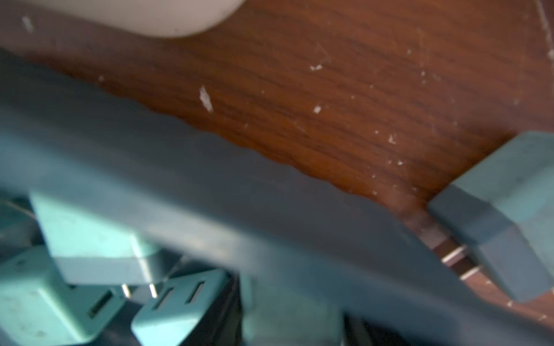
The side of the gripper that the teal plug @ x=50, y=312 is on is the left.
